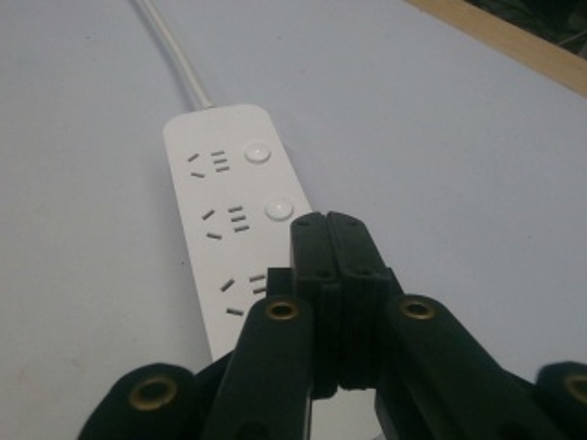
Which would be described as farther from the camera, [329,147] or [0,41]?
[0,41]

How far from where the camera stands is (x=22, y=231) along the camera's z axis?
0.225 m

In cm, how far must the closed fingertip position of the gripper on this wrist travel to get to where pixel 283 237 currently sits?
8.9

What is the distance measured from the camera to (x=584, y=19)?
4.275 feet

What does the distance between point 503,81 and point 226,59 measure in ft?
0.775

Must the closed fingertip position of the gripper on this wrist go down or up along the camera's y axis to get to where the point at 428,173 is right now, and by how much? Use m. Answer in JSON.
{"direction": "up", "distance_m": 0.039}

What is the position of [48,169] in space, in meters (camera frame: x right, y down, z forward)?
(-0.159, -0.033, 0.252)

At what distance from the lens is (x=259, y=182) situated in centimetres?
22.0

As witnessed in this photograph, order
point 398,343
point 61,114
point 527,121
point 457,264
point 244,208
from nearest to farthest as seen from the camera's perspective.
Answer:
point 398,343, point 244,208, point 457,264, point 61,114, point 527,121

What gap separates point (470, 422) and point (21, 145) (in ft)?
1.002

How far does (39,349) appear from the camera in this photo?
0.619ft

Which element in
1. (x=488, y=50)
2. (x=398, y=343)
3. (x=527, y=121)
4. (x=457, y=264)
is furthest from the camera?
(x=488, y=50)

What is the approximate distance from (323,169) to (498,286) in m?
0.127

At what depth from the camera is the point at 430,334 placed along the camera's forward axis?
65mm

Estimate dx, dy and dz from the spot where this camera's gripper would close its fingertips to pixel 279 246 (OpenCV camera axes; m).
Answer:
(-0.012, 0.007, 0.085)

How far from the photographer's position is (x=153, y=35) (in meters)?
0.347

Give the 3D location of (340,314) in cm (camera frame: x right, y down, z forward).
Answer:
(0.9, 1.8, 7.6)

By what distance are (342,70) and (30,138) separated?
244 mm

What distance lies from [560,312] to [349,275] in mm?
208

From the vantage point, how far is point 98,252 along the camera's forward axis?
22.1 centimetres

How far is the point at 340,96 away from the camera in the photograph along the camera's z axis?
31.8 cm

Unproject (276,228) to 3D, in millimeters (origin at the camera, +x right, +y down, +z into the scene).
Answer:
(-9, 4, 203)

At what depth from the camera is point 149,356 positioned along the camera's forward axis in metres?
0.192

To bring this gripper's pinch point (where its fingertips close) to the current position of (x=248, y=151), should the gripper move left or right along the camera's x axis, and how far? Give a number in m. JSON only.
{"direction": "left", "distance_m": 0.031}

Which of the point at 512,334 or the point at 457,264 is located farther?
the point at 457,264

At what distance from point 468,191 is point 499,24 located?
9.97 inches

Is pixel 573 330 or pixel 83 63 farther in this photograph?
pixel 83 63
